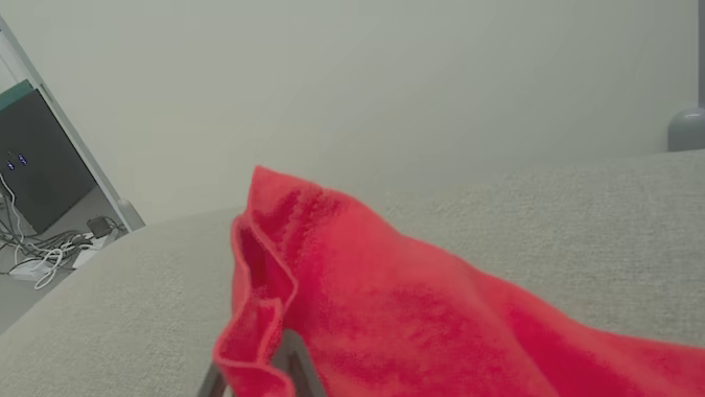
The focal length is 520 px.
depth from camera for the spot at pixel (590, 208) 28.8 cm.
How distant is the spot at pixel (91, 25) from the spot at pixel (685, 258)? 88.2 cm.
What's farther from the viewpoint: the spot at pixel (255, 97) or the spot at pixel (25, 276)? The spot at pixel (25, 276).
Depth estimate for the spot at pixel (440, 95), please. 68.6 cm.
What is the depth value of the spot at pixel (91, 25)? 84.1 cm.
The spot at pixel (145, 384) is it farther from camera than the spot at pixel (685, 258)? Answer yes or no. Yes.
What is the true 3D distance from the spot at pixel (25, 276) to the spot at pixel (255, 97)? 115.3 cm.
